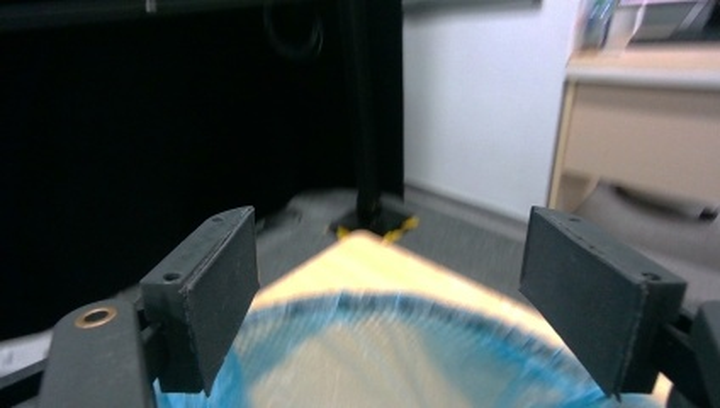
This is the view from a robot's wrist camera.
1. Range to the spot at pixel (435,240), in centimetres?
Around 161.3 cm
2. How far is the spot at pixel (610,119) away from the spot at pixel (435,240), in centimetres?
Around 77.5 cm
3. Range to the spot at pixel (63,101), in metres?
Around 0.994 m
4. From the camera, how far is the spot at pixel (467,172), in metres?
Around 1.656 m
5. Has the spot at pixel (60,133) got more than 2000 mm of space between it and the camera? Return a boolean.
False
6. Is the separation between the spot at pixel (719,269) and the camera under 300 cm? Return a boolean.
True
